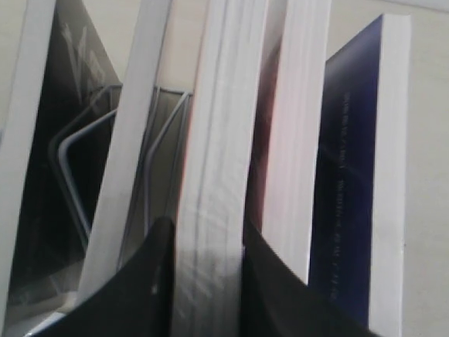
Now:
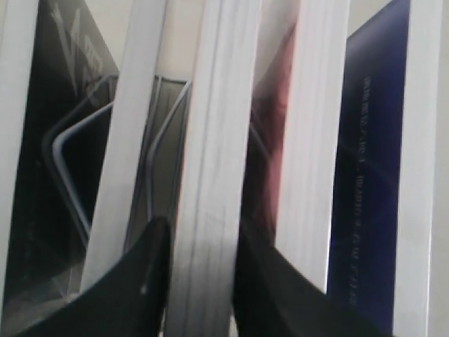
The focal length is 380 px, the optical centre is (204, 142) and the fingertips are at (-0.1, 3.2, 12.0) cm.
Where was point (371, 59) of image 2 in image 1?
[350, 77]
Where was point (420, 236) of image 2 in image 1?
[393, 235]
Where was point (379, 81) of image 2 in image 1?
[356, 96]
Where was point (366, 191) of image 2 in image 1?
[346, 194]
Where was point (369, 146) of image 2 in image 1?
[348, 154]
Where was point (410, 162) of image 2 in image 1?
[383, 168]
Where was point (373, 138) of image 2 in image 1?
[352, 146]
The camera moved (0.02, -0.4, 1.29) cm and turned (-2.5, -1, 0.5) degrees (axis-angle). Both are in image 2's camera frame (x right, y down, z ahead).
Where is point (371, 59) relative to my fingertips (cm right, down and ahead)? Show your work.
Match in image 1: (350, 77)
Lens distortion: small
Corrected for the turn = (350, 77) rotated by (2.5, 1, -0.5) degrees = (358, 58)
Disparity in x = 358 - 371 = -13 px
Pixels from centre = 358 - 204 = 154 px
Depth = (focal length · move right - pixels from centre · move ahead) / disparity = (380 · 0.02 - 154 · 1.29) / (-13) = (7.6 - 198.66) / (-13) = -191.06 / (-13) = 14.7 cm
Right of the camera = (x - centre x) · depth / focal length = (371 - 204) · 14.7 / 380 = 6.5 cm
Down from the camera = (y - centre y) · depth / focal length = (59 - 142) · 14.7 / 380 = -3.2 cm
Offset = (right, down, depth) - fingertips = (6.5, -3.2, 14.7) - (-0.1, 3.2, 12.0) = (6.6, -6.4, 2.7) cm
Between the fingers? no
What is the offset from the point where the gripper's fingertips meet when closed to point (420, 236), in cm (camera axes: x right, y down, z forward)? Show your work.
Match in image 1: (393, 235)
Lens distortion: small
Corrected for the turn = (393, 235) rotated by (2.5, 1, -0.5) degrees = (400, 217)
Disparity in x = 400 - 420 = -20 px
Pixels from centre = 400 - 204 = 196 px
Depth = (focal length · move right - pixels from centre · move ahead) / disparity = (380 · 0.02 - 196 · 1.29) / (-20) = (7.6 - 252.84) / (-20) = -245.24 / (-20) = 12.3 cm
Right of the camera = (x - centre x) · depth / focal length = (420 - 204) · 12.3 / 380 = 7.0 cm
Down from the camera = (y - centre y) · depth / focal length = (236 - 142) · 12.3 / 380 = 3.0 cm
Offset = (right, down, depth) - fingertips = (7.0, 3.0, 12.3) - (-0.1, 3.2, 12.0) = (7.1, -0.2, 0.3) cm
Between the fingers? no
